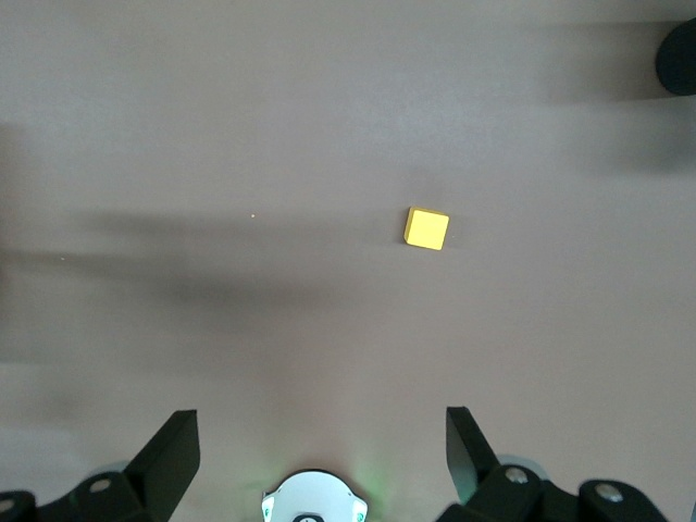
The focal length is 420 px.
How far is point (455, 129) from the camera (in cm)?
60.4
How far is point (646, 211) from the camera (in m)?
0.62
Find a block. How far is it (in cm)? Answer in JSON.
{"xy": [426, 225], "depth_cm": 58.8}
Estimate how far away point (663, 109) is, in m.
0.59
